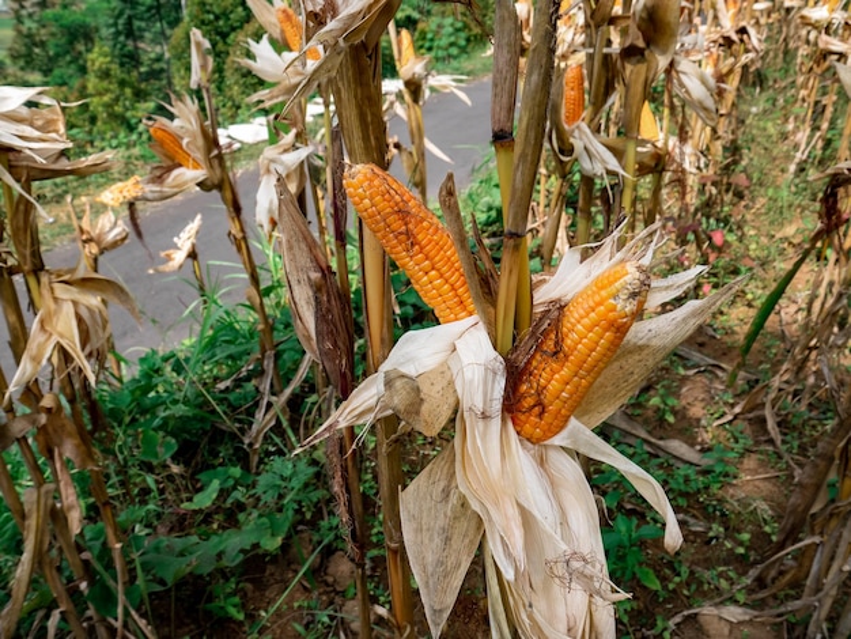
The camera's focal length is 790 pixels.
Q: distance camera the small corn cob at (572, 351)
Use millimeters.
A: That's 616 millimeters.
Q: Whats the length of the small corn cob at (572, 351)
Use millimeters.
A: around 162 millimeters
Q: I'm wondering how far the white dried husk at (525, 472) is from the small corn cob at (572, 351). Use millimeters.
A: Close to 112 millimeters.
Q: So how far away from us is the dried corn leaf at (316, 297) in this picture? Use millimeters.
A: Looks like 743 millimeters.
